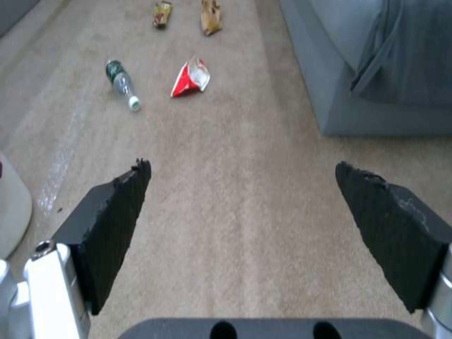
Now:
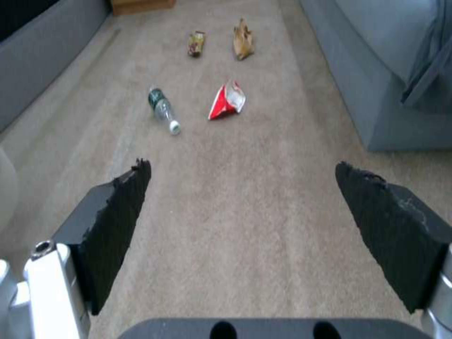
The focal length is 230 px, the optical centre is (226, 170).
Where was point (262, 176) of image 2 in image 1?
[222, 156]
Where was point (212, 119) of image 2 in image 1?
[174, 97]
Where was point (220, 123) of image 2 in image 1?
[183, 101]
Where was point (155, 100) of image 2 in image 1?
[113, 73]
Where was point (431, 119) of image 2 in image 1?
[378, 107]
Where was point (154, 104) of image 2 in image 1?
[112, 78]
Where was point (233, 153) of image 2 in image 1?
[195, 132]
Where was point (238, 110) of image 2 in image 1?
[202, 88]
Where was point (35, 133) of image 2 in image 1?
out of view
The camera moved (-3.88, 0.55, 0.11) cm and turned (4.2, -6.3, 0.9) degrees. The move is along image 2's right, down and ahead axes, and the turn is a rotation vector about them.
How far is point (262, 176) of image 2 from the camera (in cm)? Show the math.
Same point in image 1: (222, 156)
Lens distortion: small
Corrected for the turn = (222, 156) rotated by (-4.2, 6.3, -0.9) degrees = (247, 173)
Shift in x = 247 − 262 = -15 px
Pixels from centre = 247 − 226 = 21 px
Depth = (focal length × move right − pixels from centre × move ahead) / shift = (230 × (-3.88) − 21 × 0.11) / (-15) = (-892.4 − 2.31) / (-15) = -894.71 / (-15) = 59.6 cm
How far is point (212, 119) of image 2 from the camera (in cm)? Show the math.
Same point in image 1: (174, 97)
Lens distortion: small, but non-square pixels can throw off triangulation
Depth by eye ≈ 77.0 cm
